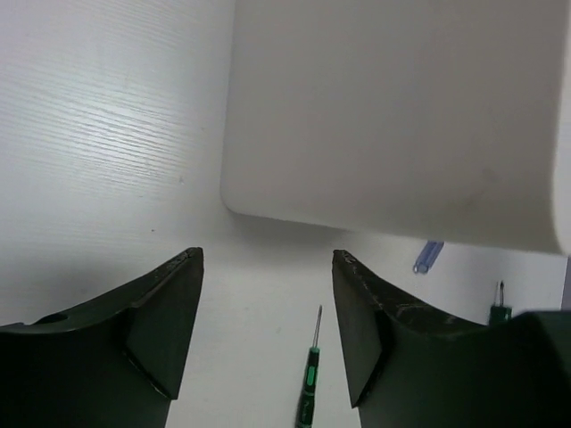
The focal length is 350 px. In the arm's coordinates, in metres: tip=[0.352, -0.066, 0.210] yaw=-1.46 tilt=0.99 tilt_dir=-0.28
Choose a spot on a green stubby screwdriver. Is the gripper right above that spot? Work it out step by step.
Green stubby screwdriver: pixel (304, 412)
Where the gripper would land: (165, 234)
Offset right in the picture ≈ 0.151 m
Offset up in the picture ≈ -0.204 m
Picture right, in the arm's axes = (cos(yaw), sin(yaw)) = (cos(-1.46), sin(-1.46)) = (0.111, -0.994)
Picture up, in the arm's axes = (-sin(yaw), cos(yaw)) = (0.994, 0.111)
Move = offset right · picture right + offset up · picture up = 0.151 · (0.111, -0.994) + (-0.204) · (0.994, 0.111) = (-0.186, -0.173) m
Target = tip + move = (0.352, -0.066) + (-0.186, -0.173) = (0.166, -0.239) m
Length of the move = √((-0.186)² + (-0.173)²) = 0.254 m
Lined up (within 0.02 m)? 0.254 ≥ 0.02, so no
